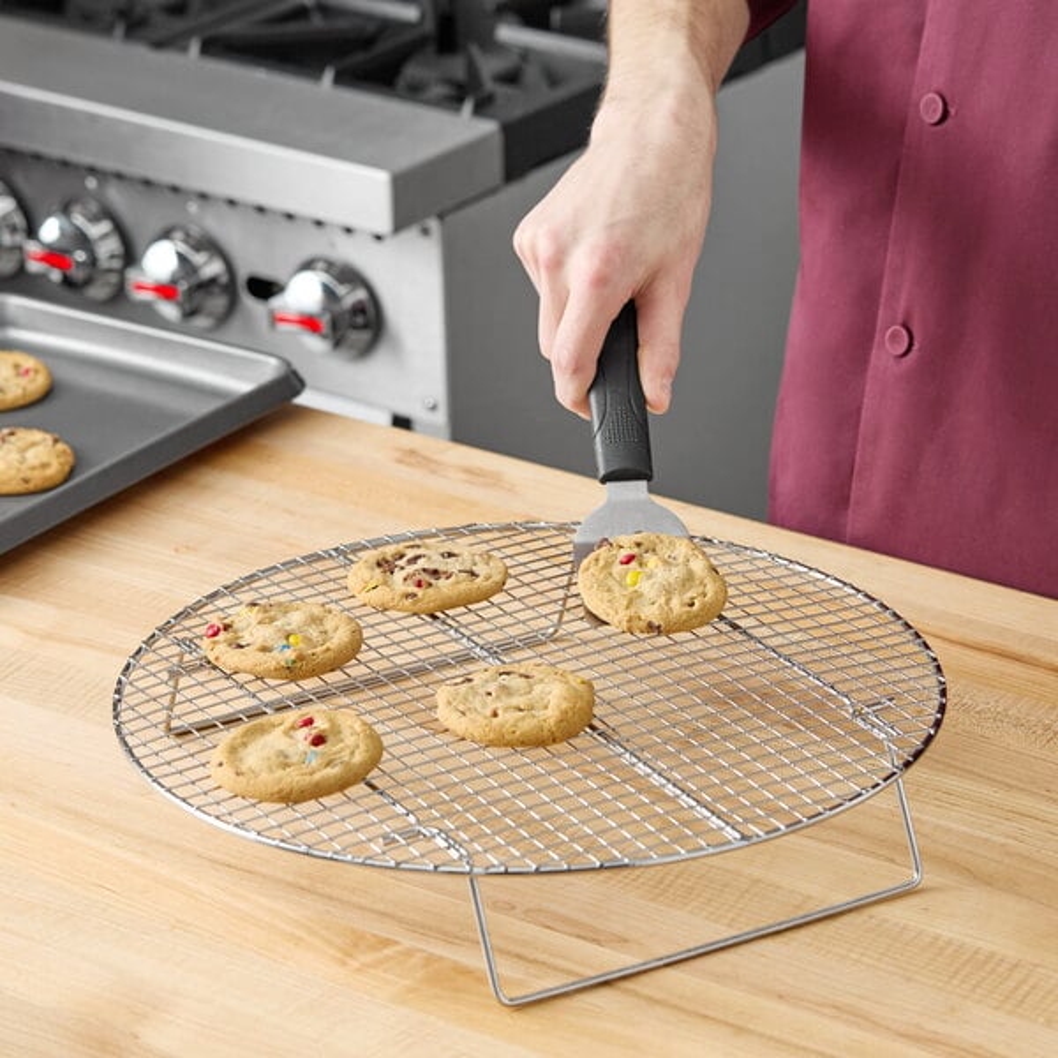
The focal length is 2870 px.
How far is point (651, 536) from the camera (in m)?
1.403
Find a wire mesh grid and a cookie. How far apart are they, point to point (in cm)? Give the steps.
Wire mesh grid: at (588, 792), depth ≈ 129.3 cm
Cookie: at (297, 755), depth ≈ 125.9 cm
Offset across the image ≈ 13.0 cm
Depth offset = 129.3 − 125.9 = 3.4 cm
Straight-line distance = √(offset across the image² + depth offset²) = √(13.0² + 3.4²) = 13.4 cm
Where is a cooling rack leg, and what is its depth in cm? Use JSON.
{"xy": [704, 946], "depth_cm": 121.9}
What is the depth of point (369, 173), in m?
1.813
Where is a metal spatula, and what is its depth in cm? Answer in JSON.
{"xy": [623, 447], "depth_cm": 135.4}
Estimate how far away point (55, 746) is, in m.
1.344
